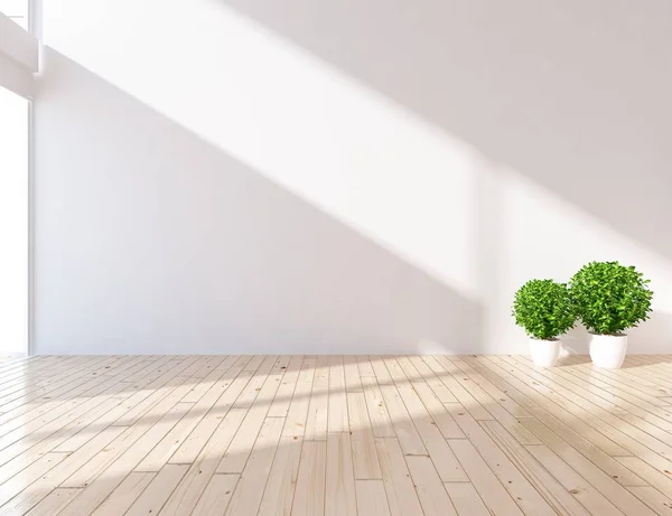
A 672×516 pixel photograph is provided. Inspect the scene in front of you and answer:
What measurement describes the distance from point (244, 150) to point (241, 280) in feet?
3.40

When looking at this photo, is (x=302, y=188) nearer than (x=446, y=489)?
No

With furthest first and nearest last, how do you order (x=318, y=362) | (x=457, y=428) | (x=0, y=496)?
1. (x=318, y=362)
2. (x=457, y=428)
3. (x=0, y=496)

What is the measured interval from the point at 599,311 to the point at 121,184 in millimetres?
3767

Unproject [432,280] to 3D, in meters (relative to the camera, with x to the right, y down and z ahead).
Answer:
(0.78, 0.18, 5.21)

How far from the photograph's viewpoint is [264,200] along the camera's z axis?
5176mm

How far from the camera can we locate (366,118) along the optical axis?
17.0 feet

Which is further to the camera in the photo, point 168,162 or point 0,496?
point 168,162

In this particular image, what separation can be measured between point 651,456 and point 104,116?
4416 mm

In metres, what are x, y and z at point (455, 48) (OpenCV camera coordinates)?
(0.95, -1.68, 5.18)

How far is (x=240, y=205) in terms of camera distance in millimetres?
5168

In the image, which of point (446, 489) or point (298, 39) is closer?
point (446, 489)

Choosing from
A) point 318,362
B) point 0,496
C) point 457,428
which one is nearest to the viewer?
point 0,496

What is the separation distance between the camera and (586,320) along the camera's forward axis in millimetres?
4836

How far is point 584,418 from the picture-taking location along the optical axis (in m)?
3.36

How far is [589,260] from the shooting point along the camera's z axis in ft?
17.2

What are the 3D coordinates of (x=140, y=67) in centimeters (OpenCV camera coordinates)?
(-155, -151, 514)

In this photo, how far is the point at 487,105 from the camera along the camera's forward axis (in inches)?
205

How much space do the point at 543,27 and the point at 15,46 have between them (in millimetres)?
4045

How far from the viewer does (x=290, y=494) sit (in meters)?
2.31

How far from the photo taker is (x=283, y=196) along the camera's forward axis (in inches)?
204

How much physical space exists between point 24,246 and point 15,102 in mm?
1127

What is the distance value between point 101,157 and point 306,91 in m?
1.70
